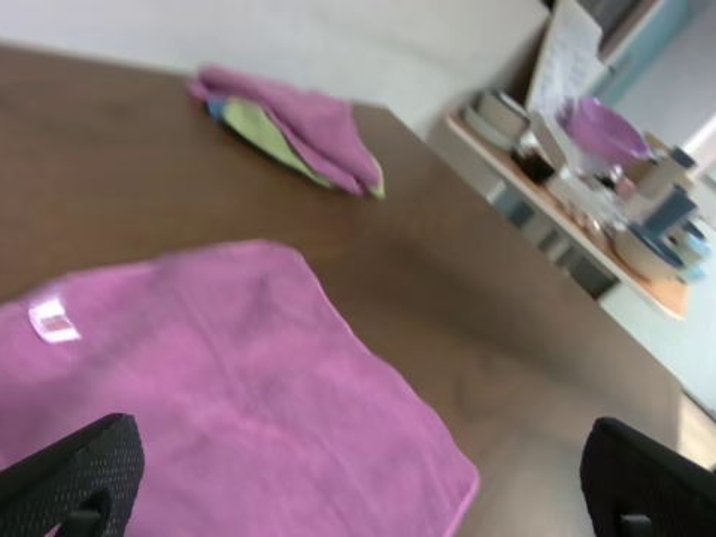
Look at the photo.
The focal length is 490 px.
[request] For the purple cloth at x=299, y=445, what's the left/right correction for the gripper (inches)?
[reply] 1.5in left.
[request] how far is the tag off the gripper centerline, left or right (inches)?
[reply] 7.1in left.
[request] How far must the jaws travel forward to reach the level of the purple cloth at x=299, y=445 (inches)?
[reply] 6.8in.
